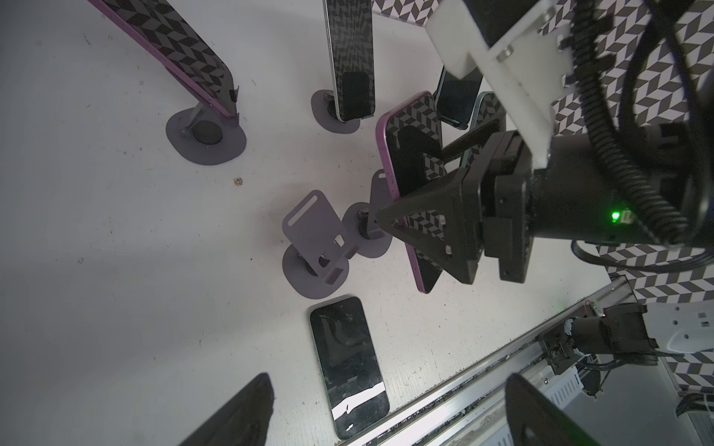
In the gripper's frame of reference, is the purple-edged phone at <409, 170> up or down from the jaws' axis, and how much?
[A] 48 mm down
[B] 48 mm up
B
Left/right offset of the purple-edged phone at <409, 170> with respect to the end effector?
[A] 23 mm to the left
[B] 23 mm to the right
B
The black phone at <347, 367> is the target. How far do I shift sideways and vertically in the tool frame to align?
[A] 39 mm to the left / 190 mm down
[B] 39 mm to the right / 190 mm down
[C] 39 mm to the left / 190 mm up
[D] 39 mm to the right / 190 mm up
A
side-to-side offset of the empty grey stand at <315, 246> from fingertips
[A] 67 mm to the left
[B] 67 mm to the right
A
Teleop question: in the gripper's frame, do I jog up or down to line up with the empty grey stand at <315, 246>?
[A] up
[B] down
B
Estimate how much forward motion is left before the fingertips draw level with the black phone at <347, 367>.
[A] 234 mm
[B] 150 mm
B
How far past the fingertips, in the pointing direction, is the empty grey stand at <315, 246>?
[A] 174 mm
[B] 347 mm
A
